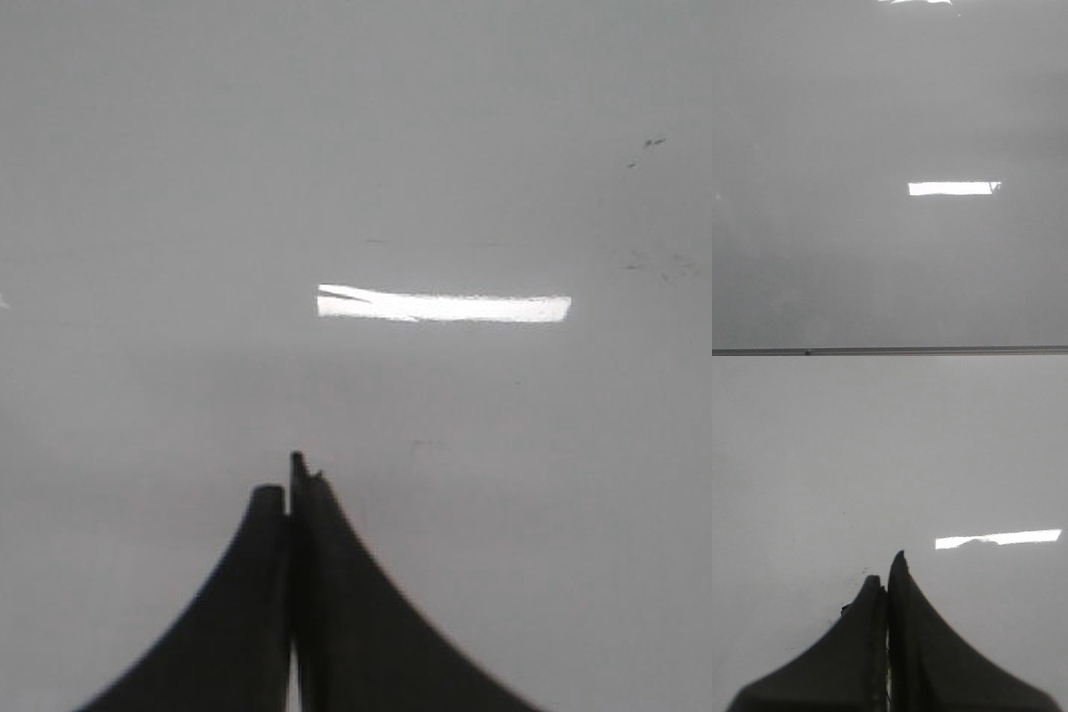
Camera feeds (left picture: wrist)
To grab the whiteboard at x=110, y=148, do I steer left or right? left
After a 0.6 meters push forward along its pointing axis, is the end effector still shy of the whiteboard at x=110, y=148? no
